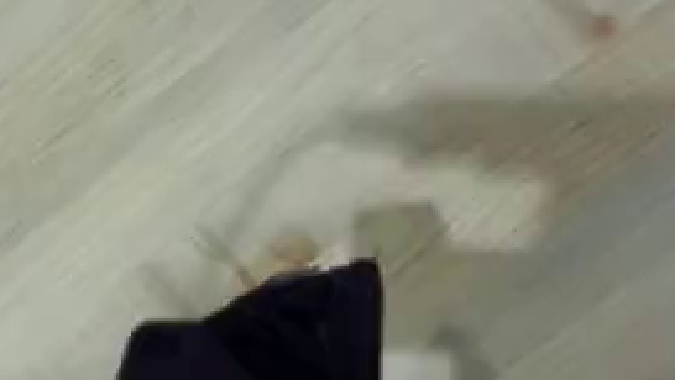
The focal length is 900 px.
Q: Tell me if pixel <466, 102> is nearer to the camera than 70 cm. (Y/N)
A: Y
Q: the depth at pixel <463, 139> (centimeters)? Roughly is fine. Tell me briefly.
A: Depth: 40 cm.
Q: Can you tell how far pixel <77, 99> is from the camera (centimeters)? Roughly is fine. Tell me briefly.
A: 43 cm from the camera.
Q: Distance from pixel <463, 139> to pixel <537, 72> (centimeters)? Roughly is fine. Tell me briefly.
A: Roughly 4 cm in a straight line.
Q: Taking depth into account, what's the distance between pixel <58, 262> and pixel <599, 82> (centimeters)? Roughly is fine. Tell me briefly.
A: ~26 cm
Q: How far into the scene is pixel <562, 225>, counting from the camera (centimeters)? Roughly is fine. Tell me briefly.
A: Somewhere near 40 cm.
